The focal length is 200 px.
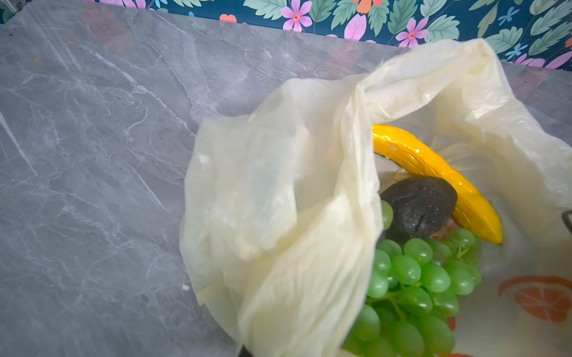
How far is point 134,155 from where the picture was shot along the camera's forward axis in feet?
0.695

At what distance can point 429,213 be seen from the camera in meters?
0.173

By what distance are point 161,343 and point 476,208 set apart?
0.972 feet

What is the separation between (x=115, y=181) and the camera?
196mm

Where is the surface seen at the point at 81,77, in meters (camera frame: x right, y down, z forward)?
(-0.245, -0.124, 0.253)

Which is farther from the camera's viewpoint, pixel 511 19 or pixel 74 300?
pixel 511 19

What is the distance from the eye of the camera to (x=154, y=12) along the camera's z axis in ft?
1.124

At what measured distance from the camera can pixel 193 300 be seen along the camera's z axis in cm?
16.0

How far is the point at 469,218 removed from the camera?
0.652 feet

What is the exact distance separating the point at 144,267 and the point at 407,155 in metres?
0.281

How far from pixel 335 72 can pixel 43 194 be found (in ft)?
1.274

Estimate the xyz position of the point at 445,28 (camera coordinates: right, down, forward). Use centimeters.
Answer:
(34.9, -29.1, 40.5)

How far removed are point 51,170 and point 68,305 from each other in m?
0.125

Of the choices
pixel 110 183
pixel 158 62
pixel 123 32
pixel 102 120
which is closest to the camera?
pixel 110 183

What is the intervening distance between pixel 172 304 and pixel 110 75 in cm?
27.8

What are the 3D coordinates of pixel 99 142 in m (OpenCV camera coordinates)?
(-0.188, -0.039, 0.214)

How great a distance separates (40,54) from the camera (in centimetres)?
26.2

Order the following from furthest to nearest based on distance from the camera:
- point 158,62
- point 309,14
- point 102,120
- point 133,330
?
1. point 309,14
2. point 158,62
3. point 102,120
4. point 133,330

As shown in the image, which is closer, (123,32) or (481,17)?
(123,32)

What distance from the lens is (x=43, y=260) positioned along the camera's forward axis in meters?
0.159

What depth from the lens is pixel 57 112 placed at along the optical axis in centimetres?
22.4

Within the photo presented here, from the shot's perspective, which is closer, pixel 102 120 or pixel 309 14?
pixel 102 120

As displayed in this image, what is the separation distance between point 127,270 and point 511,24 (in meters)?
0.741
